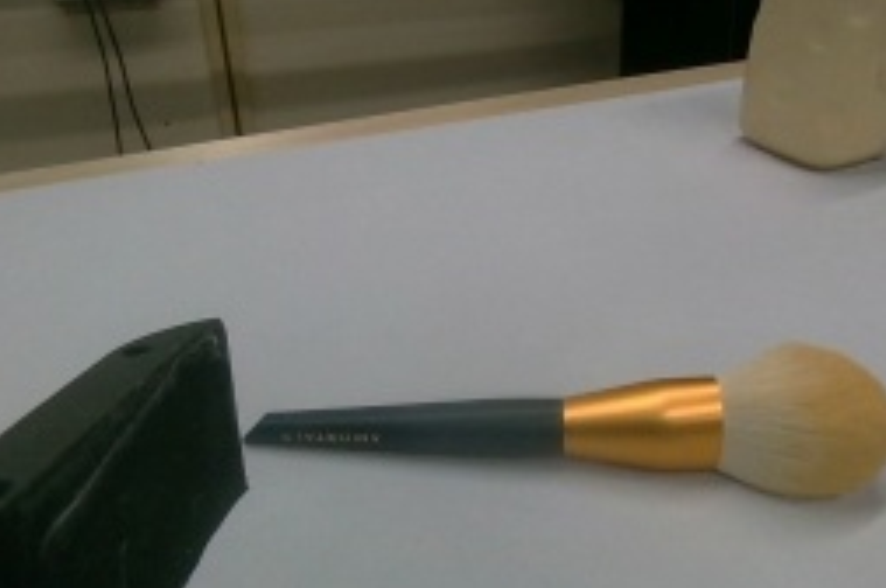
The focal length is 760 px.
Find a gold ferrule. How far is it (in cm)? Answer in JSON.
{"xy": [646, 425], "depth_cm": 22.1}
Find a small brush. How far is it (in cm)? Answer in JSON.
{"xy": [786, 425], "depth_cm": 21.0}
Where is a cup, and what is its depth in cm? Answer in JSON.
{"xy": [852, 8], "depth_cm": 40.0}
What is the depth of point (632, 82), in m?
0.684
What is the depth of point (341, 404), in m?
0.257
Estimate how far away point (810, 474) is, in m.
0.212
